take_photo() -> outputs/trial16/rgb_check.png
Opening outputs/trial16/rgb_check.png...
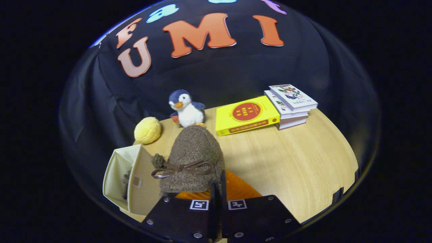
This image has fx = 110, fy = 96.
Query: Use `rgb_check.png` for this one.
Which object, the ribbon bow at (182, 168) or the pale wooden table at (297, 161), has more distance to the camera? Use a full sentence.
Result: Ranking the ribbon bow at (182, 168) and the pale wooden table at (297, 161) by depth, the farther comes out as the pale wooden table.
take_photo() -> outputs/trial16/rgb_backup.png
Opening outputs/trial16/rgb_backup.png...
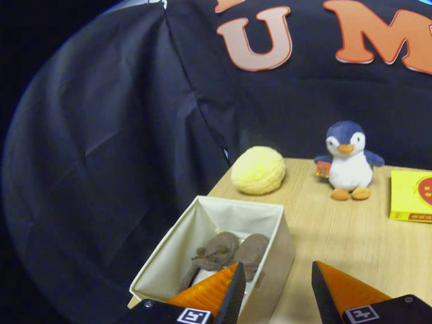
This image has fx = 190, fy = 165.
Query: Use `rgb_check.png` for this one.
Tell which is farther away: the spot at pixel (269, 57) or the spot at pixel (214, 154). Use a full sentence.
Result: Depth comparison of the spot at pixel (269, 57) and the spot at pixel (214, 154): the farther is the spot at pixel (269, 57).
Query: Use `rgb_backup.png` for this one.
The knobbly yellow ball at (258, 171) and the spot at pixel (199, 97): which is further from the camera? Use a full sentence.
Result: Looking at the knobbly yellow ball at (258, 171) and the spot at pixel (199, 97), the one further back is the spot at pixel (199, 97).
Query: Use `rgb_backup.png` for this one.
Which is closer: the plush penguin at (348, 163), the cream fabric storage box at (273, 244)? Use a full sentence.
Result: Between the cream fabric storage box at (273, 244) and the plush penguin at (348, 163), the nearer to the camera turns out to be the cream fabric storage box.
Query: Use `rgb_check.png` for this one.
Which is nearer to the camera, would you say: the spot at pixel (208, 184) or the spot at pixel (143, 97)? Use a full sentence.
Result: Weighing the spot at pixel (208, 184) against the spot at pixel (143, 97) for camera distance, the nearer is the spot at pixel (208, 184).
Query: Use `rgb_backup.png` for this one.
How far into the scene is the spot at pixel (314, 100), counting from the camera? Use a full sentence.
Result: Seen from the camera, the spot at pixel (314, 100) lies at a depth of 58.8 cm.
